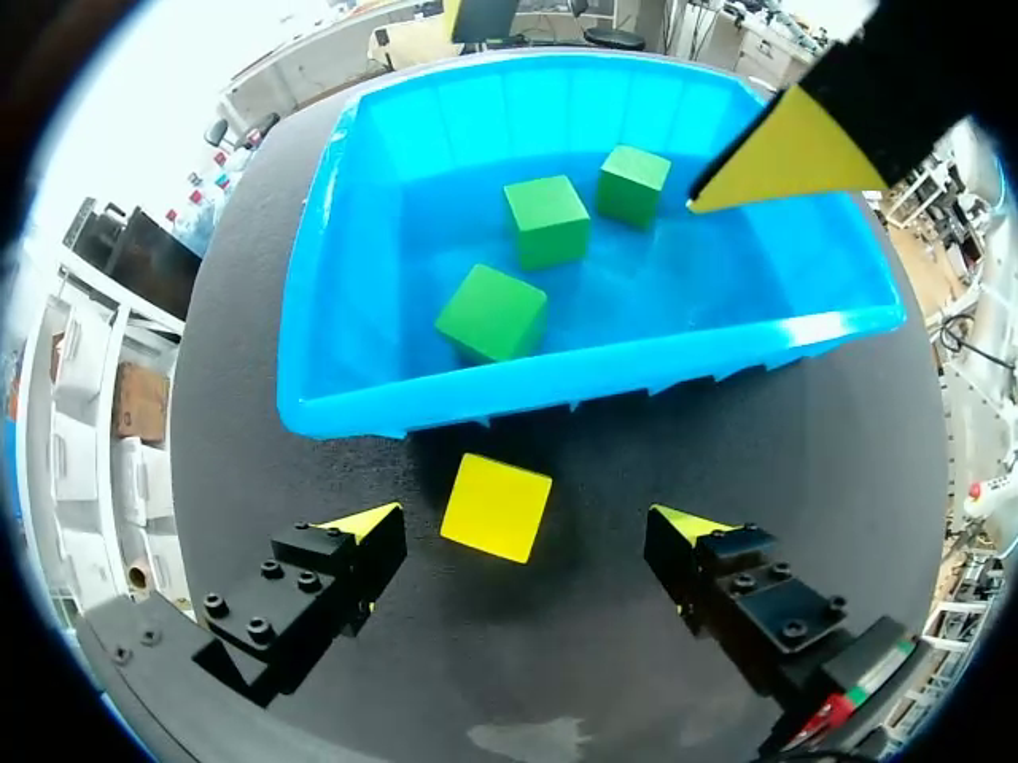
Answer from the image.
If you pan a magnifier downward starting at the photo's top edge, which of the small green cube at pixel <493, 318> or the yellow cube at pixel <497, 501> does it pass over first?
the small green cube
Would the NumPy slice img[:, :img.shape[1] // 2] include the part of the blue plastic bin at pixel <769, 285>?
no
